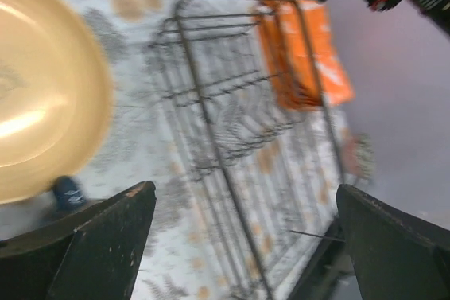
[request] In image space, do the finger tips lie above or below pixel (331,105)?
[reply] below
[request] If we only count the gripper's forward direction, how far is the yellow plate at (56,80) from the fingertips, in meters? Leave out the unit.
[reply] 0.160
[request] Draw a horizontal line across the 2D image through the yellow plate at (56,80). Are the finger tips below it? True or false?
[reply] true
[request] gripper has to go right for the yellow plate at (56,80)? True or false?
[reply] false
